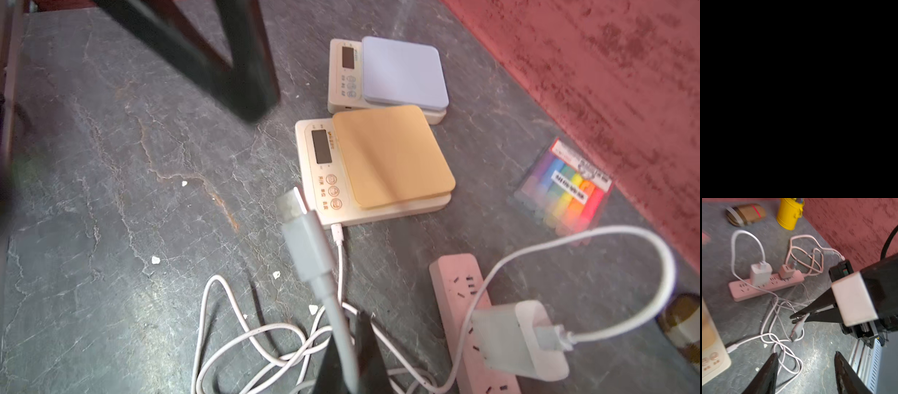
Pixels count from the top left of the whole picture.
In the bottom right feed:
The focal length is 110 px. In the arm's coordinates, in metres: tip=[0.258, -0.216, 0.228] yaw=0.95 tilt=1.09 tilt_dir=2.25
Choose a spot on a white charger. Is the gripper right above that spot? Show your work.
White charger: at (760, 274)
Spot straight below the gripper: (764, 364)
Error right in the image ≈ -0.054 m
Error up in the image ≈ 0.175 m
Image right, in the arm's axes = (cos(yaw), sin(yaw)) = (cos(0.95), sin(0.95)) = (0.582, 0.813)
Image up, in the arm's axes = (-sin(yaw), cos(yaw)) = (-0.813, 0.582)
Move = error right * image right + error up * image up = -0.054 * (0.582, 0.813) + 0.175 * (-0.813, 0.582) = (-0.174, 0.058) m
Goal = tip + move = (0.258, -0.216) + (-0.174, 0.058) = (0.084, -0.158) m
Distance to move = sqrt((-0.174)^2 + 0.058^2) = 0.183 m
Lined up (within 0.02 m)? 0.183 >= 0.02, so no
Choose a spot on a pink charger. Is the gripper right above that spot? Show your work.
Pink charger: at (787, 271)
Spot straight below the gripper: (764, 364)
Error right in the image ≈ 0.012 m
Error up in the image ≈ 0.219 m
Image right, in the arm's axes = (cos(yaw), sin(yaw)) = (cos(0.95), sin(0.95)) = (0.582, 0.813)
Image up, in the arm's axes = (-sin(yaw), cos(yaw)) = (-0.813, 0.582)
Move = error right * image right + error up * image up = 0.012 * (0.582, 0.813) + 0.219 * (-0.813, 0.582) = (-0.171, 0.137) m
Goal = tip + move = (0.258, -0.216) + (-0.171, 0.137) = (0.087, -0.079) m
Distance to move = sqrt((-0.171)^2 + 0.137^2) = 0.219 m
Lined up (within 0.02 m)? 0.219 >= 0.02, so no
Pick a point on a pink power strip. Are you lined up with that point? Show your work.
Pink power strip: at (740, 293)
Spot straight below the gripper: (764, 364)
Error right in the image ≈ -0.090 m
Error up in the image ≈ 0.145 m
Image right, in the arm's axes = (cos(yaw), sin(yaw)) = (cos(0.95), sin(0.95)) = (0.582, 0.813)
Image up, in the arm's axes = (-sin(yaw), cos(yaw)) = (-0.813, 0.582)
Move = error right * image right + error up * image up = -0.090 * (0.582, 0.813) + 0.145 * (-0.813, 0.582) = (-0.170, 0.011) m
Goal = tip + move = (0.258, -0.216) + (-0.170, 0.011) = (0.088, -0.205) m
Distance to move = sqrt((-0.170)^2 + 0.011^2) = 0.170 m
Lined up (within 0.02 m)? 0.170 >= 0.02, so no
